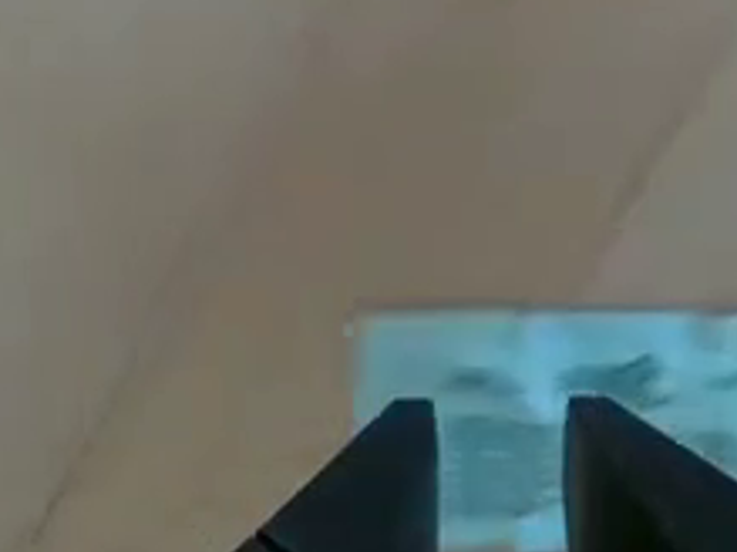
From the look of it, the spot at (385, 126) is 14.1 cm from the camera.
The z-distance from the camera to the spot at (385, 328) is 14.9 cm.
How much farther the spot at (102, 422) is than the spot at (600, 503) from the camera: 6.4 cm.
